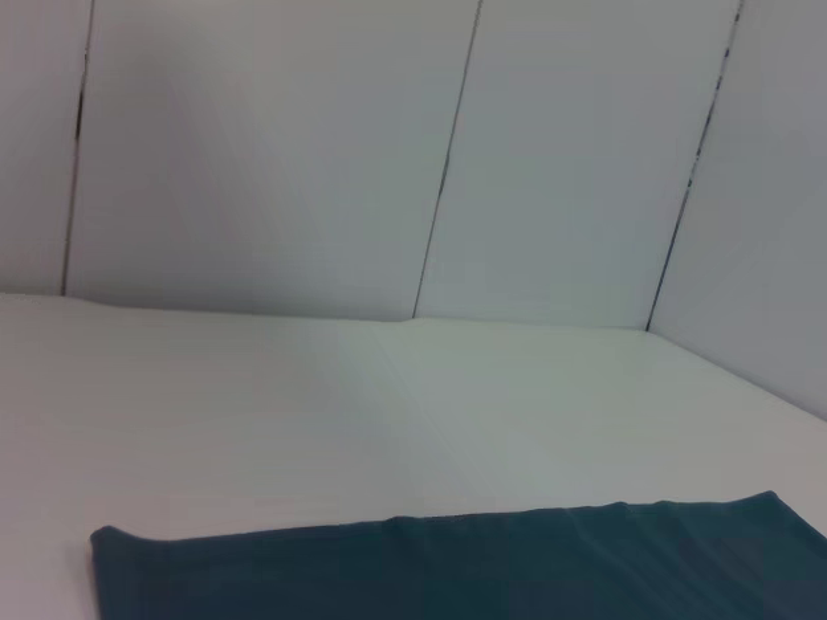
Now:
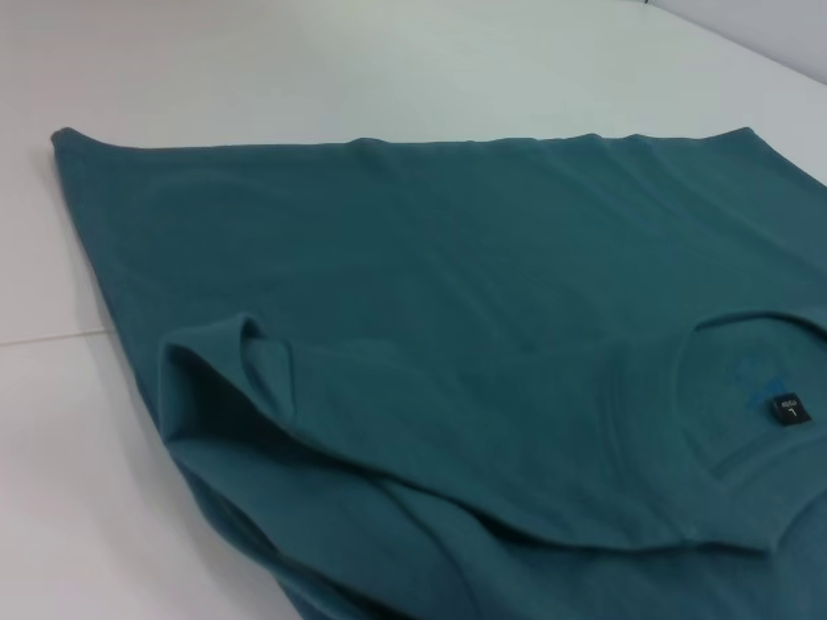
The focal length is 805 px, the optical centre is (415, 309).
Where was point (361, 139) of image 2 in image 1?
[395, 518]
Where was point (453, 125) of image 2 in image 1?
[482, 491]
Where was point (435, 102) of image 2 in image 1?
[462, 462]
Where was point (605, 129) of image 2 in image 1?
[629, 490]
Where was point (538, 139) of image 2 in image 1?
[566, 508]
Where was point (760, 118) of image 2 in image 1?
[776, 471]
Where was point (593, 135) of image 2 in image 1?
[621, 504]
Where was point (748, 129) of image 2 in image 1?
[771, 492]
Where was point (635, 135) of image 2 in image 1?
[662, 502]
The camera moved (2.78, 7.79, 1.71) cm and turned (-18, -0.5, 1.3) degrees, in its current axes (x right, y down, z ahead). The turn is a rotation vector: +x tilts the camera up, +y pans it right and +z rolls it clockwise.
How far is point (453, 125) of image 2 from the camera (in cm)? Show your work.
Match in image 1: (482, 491)
Lens distortion: small
Without the rotation = (482, 491) rotated by (18, 0.5, -1.3) degrees = (489, 233)
Disparity in y = 233 - 125 = 108 px
Pixels from centre = 233 - 309 = -76 px
Depth = (focal length * move down - pixels from centre * move ahead) / disparity = (805 * 7.79 - (-76) * 1.71) / 108 = (6270.95 - (-129.96)) / 108 = 6400.91 / 108 = 59.3 cm
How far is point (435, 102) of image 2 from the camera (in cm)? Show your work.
Match in image 1: (462, 462)
Lens distortion: small
Without the rotation = (462, 462) rotated by (18, 0.5, -1.3) degrees = (469, 206)
Disparity in y = 206 - 102 = 104 px
Pixels from centre = 206 - 309 = -103 px
Depth = (focal length * move down - pixels from centre * move ahead) / disparity = (805 * 7.79 - (-103) * 1.71) / 104 = (6270.95 - (-176.13)) / 104 = 6447.08 / 104 = 62.0 cm
